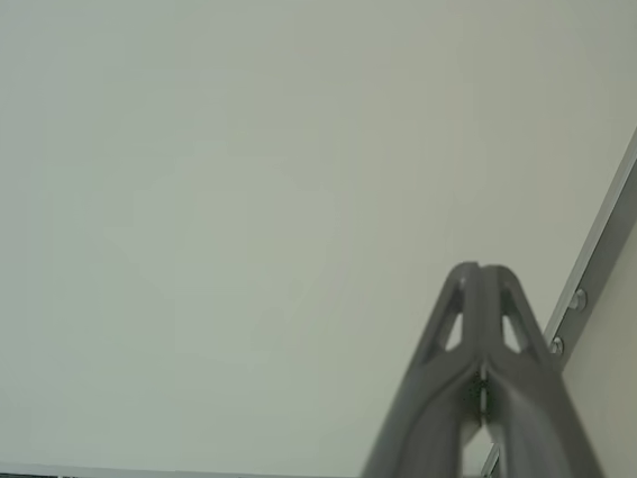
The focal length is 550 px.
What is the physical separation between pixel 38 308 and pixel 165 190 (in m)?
0.258

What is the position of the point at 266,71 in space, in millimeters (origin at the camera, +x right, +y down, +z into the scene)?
(-54, -189, 672)

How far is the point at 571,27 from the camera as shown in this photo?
2.033 ft

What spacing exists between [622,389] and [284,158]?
587mm

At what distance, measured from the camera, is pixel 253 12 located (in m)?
0.642

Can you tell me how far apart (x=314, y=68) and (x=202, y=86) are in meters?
0.126

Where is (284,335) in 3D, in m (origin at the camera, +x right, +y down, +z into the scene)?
(-0.048, 0.144, 0.857)

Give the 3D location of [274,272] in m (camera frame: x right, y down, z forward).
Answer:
(-0.057, 0.046, 0.803)

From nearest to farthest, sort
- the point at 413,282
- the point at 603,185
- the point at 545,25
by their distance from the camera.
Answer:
1. the point at 545,25
2. the point at 603,185
3. the point at 413,282

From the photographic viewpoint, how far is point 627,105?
25.89 inches

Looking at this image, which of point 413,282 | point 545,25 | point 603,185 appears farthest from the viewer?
point 413,282

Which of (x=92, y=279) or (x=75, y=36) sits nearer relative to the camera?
(x=75, y=36)

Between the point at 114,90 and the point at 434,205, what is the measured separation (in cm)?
39.4

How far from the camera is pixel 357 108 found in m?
0.686

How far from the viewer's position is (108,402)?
923 millimetres

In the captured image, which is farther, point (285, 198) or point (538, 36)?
point (285, 198)

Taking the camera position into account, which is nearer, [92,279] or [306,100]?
[306,100]

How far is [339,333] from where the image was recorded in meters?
0.854

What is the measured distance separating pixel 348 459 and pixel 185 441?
274 mm

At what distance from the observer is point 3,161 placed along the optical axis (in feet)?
2.408

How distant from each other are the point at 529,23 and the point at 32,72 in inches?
21.60

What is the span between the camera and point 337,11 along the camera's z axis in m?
0.635

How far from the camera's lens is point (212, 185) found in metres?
0.741
